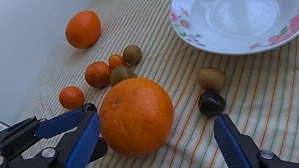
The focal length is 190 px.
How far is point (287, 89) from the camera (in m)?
0.142
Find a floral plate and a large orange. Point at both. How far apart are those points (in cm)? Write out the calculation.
Floral plate: pixel (295, 26), depth ≈ 14.2 cm
Large orange: pixel (136, 116), depth ≈ 13.7 cm
Gap in the image plane ≈ 16.7 cm
Depth gap = 14.2 − 13.7 = 0.5 cm
Distance = √(gap in the image plane² + depth gap²) = √(16.7² + 0.5²) = 16.7 cm
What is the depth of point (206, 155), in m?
0.145
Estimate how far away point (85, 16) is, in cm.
32.2
